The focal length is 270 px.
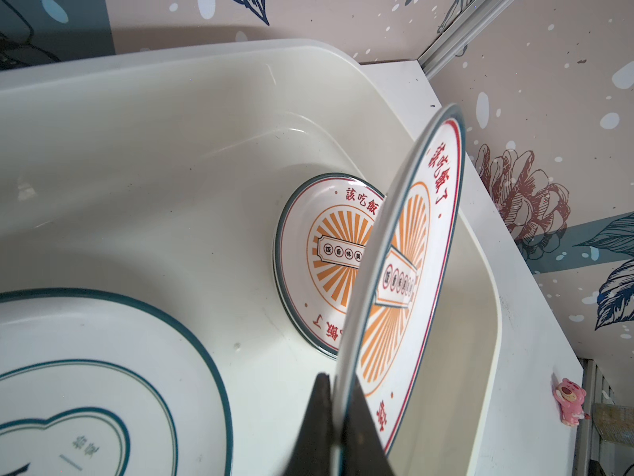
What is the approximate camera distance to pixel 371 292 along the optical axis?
72 mm

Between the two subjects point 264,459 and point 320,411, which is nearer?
point 320,411

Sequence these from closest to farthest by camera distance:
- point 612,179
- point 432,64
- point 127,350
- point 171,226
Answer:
point 127,350, point 171,226, point 612,179, point 432,64

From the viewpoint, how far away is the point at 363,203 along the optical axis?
0.314m

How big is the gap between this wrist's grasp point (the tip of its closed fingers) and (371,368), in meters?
0.052

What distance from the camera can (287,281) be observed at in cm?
23.4

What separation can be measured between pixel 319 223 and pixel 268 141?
96mm

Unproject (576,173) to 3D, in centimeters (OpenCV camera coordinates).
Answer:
(48.0, -11.0, 45.9)

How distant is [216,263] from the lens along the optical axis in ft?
0.746

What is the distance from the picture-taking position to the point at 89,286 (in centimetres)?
18.5

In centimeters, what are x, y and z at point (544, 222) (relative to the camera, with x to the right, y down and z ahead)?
(48.0, -3.0, 53.0)

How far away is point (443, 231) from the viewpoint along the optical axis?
0.636 ft

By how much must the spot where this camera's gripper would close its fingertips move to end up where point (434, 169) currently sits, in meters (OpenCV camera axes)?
(0.060, -0.084, 0.048)

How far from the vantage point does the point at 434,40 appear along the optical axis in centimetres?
52.1

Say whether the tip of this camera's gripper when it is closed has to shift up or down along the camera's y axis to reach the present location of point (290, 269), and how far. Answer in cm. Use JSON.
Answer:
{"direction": "up", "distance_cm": 2.3}

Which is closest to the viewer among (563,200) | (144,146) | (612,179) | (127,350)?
(127,350)

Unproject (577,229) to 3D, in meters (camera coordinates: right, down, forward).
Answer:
(0.515, -0.015, 0.493)

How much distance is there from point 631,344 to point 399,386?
676 mm

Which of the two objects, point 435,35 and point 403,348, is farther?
point 435,35

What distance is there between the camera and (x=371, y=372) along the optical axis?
140 mm

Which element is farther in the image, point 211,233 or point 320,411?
point 211,233

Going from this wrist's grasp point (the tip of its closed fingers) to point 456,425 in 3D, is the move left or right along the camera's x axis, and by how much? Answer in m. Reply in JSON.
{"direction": "right", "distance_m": 0.109}

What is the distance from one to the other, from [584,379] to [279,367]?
0.716 m

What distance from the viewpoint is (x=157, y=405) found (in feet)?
0.553

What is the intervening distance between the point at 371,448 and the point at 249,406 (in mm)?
178

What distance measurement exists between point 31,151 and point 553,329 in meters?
0.754

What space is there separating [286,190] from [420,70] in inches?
16.99
